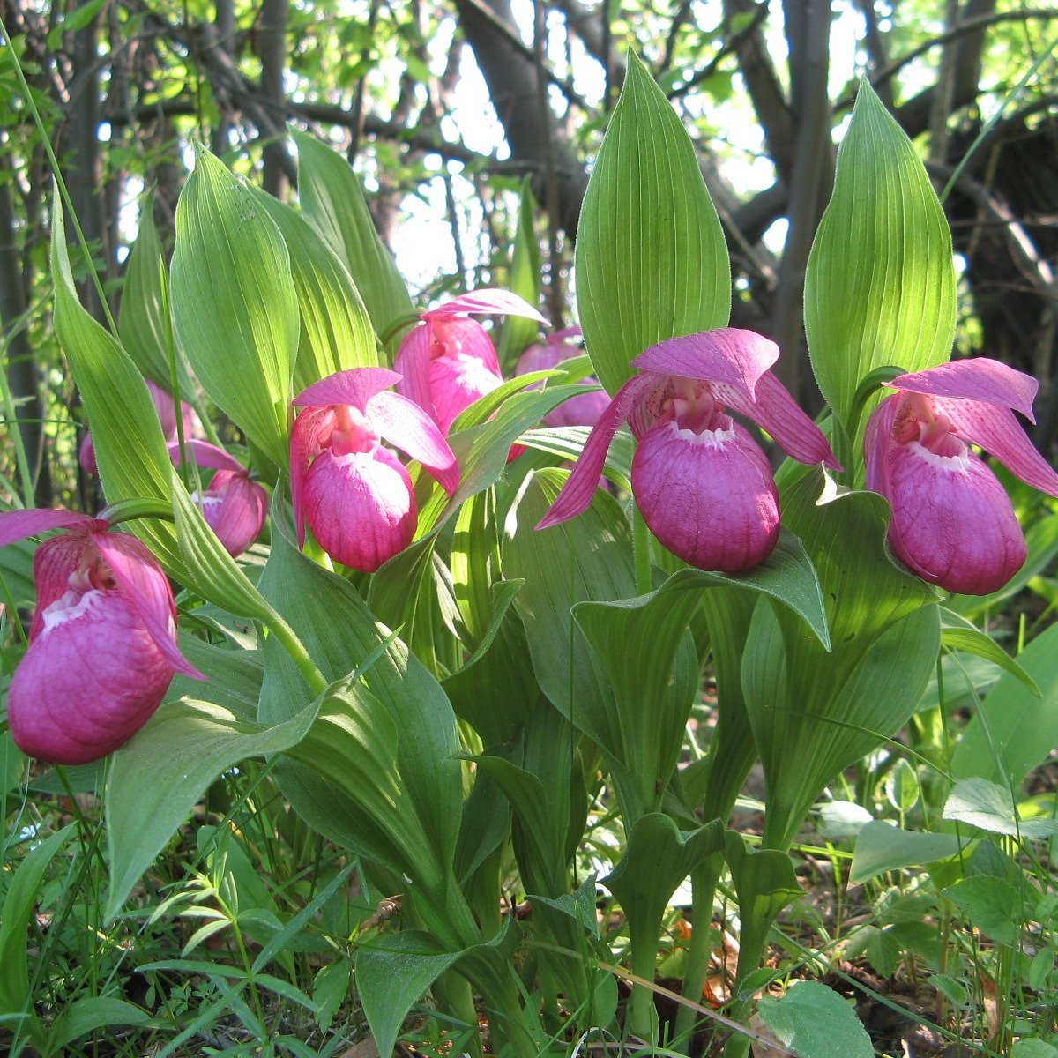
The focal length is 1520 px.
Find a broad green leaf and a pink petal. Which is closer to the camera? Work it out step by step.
Broad green leaf: at (383, 677), depth ≈ 42.7 cm
Pink petal: at (88, 681), depth ≈ 37.5 cm
Depths: 37.5 < 42.7
Answer: pink petal
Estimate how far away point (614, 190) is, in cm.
40.7
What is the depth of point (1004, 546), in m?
0.40
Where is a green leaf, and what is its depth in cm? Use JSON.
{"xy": [877, 263], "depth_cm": 42.7}
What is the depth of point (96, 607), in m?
0.39
